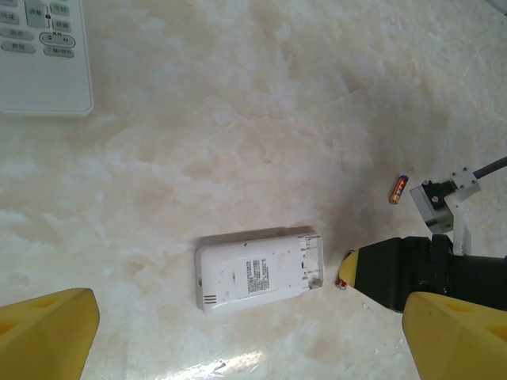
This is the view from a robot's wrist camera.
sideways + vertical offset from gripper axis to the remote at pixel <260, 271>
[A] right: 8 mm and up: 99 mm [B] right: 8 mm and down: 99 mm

B

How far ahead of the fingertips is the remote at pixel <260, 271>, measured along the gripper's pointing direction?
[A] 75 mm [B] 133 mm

B

